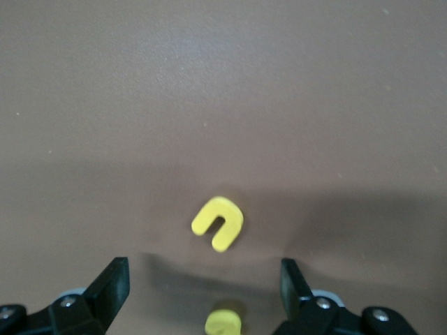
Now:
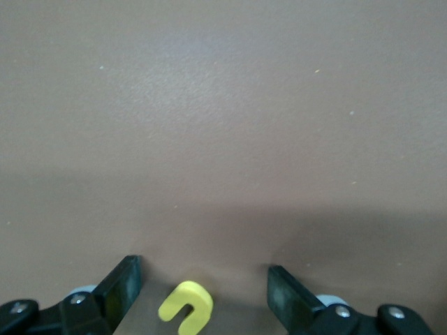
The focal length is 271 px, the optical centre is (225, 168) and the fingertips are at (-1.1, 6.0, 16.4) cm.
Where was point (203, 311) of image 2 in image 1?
[234, 222]
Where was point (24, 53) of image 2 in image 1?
out of view
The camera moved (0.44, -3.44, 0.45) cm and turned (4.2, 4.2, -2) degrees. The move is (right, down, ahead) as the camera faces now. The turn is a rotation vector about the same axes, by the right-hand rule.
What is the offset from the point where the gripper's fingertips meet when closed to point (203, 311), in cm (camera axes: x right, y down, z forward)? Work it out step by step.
In image 1: (234, 222)
Lens distortion: small
With the camera's turn undone = (234, 222) rotated by (-4.2, -4.2, 2) degrees = (212, 243)
Parallax in y = 243 − 311 = -68 px
Pixels from centre = 243 − 168 = 75 px
Depth = (focal length × move down − pixels from centre × move ahead) / parallax = (271 × (-3.44) − 75 × 0.45) / (-68) = (-932.24 − 33.75) / (-68) = -965.99 / (-68) = 14.2 cm
Right of the camera = (x − centre x) × depth / focal length = (203 − 225) × 14.2 / 271 = -1.2 cm
Down from the camera = (y − centre y) × depth / focal length = (311 − 168) × 14.2 / 271 = 7.5 cm
From the fingertips = (right, down, depth) − fingertips = (-1.2, 7.5, 14.2) − (-1.1, 6.0, 16.4) = (-0.1, 1.5, -2.2) cm
Between the fingers? maybe
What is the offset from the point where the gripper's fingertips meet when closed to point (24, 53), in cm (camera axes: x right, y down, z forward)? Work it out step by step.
In image 1: out of view, so can't triangulate
Estimated depth ≈ 15.3 cm
Right of the camera ≈ -11.5 cm
Down from the camera ≈ -6.6 cm
From the fingertips = (right, down, depth) − fingertips = (-11.5, -6.6, 15.3) − (-1.1, 6.0, 16.4) = (-10.4, -12.6, -1.1) cm
Between the fingers? no
